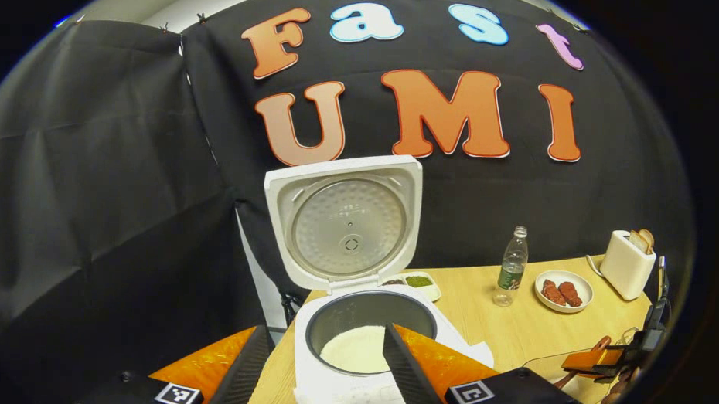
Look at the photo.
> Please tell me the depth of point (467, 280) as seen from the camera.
around 0.667 meters
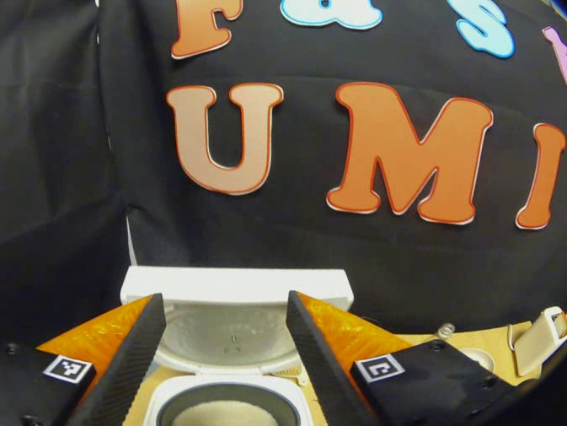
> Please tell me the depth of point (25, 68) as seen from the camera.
around 0.337 meters
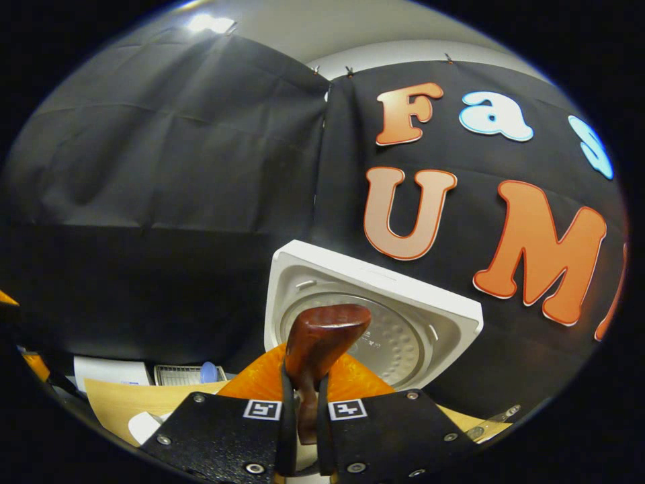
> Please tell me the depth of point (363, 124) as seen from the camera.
around 0.665 meters
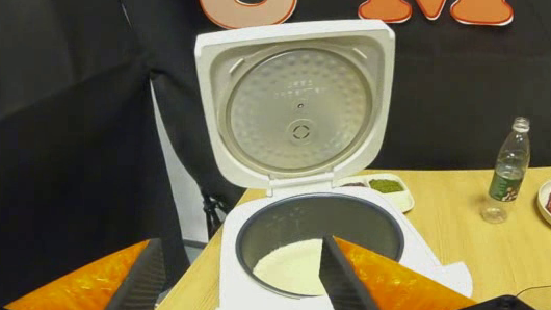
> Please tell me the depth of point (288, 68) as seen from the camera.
around 0.380 meters
